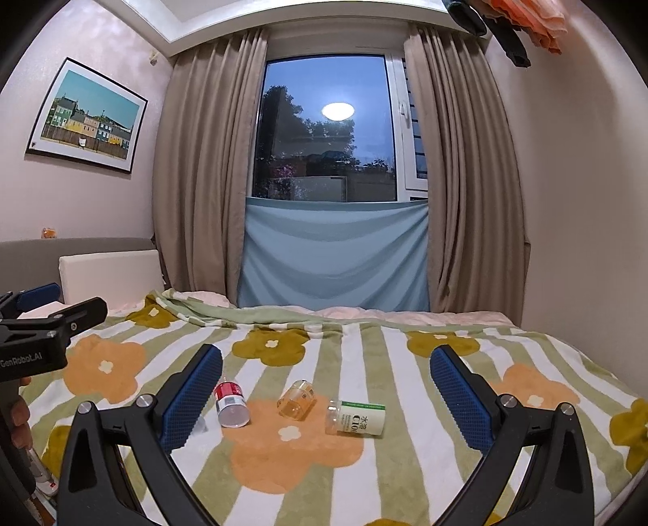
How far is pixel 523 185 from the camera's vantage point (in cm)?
83.9

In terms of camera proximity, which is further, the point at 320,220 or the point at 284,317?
the point at 320,220

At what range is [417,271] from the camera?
121.7 centimetres

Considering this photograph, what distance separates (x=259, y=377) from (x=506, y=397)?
0.569 metres

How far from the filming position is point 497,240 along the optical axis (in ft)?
3.310

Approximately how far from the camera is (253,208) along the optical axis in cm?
123.4

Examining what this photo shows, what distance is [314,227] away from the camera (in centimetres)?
123.5

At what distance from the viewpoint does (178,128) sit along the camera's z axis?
100.1cm

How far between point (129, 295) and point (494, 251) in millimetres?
1757

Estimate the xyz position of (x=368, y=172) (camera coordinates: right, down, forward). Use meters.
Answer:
(0.223, -0.518, 1.175)

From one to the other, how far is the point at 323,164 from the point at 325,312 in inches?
29.30

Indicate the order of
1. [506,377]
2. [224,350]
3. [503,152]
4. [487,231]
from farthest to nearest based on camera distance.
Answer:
[487,231], [503,152], [224,350], [506,377]

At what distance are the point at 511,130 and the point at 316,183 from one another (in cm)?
104.8

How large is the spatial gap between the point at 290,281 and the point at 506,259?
114.3 centimetres

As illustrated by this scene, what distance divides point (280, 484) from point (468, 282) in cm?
118.0

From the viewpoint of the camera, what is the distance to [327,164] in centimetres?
119.1

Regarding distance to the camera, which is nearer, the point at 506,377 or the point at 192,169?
the point at 506,377

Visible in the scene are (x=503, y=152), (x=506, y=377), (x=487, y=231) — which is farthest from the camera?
(x=487, y=231)

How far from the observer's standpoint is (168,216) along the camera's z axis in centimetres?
107.1

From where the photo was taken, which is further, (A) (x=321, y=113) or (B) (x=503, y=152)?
(A) (x=321, y=113)

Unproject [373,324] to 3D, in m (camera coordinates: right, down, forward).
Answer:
(0.164, 0.166, 0.816)

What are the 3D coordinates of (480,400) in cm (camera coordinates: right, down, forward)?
(5.3, 4.3, 6.5)

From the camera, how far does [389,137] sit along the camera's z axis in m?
1.096
